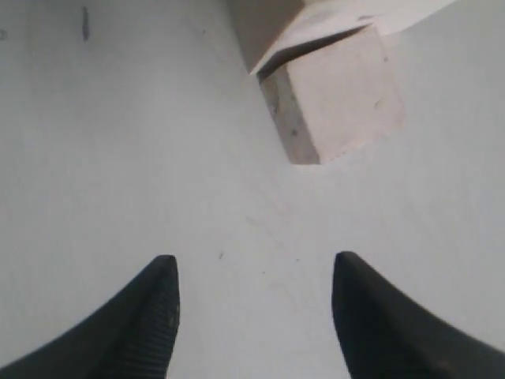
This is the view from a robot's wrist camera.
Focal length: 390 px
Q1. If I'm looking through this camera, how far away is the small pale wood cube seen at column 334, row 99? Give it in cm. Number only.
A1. 14.4

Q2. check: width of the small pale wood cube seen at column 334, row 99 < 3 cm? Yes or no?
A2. no

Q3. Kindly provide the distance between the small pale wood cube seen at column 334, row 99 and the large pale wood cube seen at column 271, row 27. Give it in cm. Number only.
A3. 3.5

